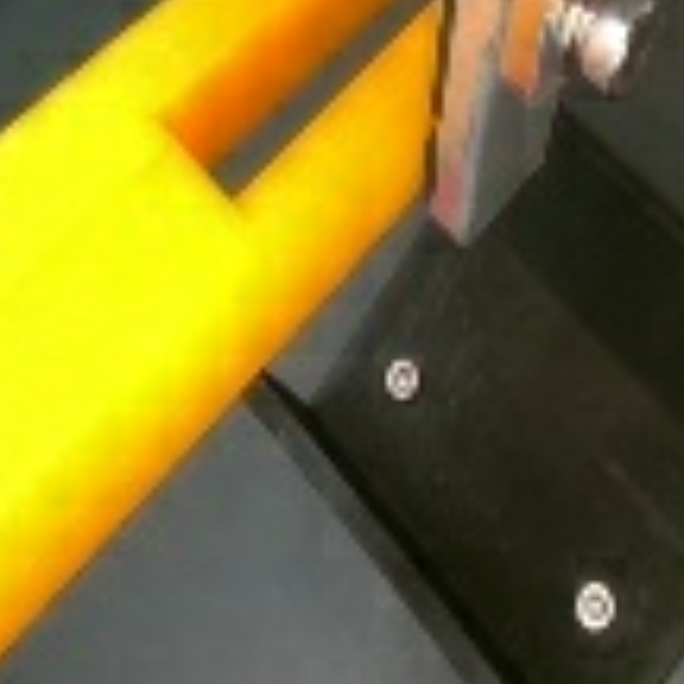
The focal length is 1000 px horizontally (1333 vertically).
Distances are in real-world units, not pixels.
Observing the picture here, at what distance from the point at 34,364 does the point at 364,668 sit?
0.214m

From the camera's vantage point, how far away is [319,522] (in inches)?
12.68

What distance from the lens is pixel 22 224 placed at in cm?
11.9

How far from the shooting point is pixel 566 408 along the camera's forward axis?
0.298m

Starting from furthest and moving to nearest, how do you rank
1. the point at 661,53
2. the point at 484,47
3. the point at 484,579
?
the point at 661,53 > the point at 484,579 > the point at 484,47

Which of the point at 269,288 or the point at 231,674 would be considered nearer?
the point at 269,288

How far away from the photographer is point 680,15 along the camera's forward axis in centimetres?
31.9

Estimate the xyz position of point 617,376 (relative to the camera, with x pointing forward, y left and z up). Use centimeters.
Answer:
(29.6, -8.1, -0.7)

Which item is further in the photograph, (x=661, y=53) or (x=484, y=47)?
(x=661, y=53)

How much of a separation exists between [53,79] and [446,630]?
0.789 ft

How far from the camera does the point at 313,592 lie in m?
0.318

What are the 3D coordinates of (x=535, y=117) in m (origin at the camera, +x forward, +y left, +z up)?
(0.135, -0.026, 0.023)

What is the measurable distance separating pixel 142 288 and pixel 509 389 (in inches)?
7.86

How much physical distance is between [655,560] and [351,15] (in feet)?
0.578

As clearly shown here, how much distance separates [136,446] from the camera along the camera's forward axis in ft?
0.382

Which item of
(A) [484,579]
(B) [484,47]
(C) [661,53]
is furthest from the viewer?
(C) [661,53]

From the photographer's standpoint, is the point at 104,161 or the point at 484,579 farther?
the point at 484,579

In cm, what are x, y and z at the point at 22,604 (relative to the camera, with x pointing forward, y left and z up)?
(10.5, 3.4, -2.1)

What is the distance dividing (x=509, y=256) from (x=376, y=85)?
17.8cm

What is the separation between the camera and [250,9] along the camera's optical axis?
141 mm

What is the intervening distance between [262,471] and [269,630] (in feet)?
0.126

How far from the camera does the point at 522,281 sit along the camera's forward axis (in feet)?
1.016

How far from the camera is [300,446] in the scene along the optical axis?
0.865ft
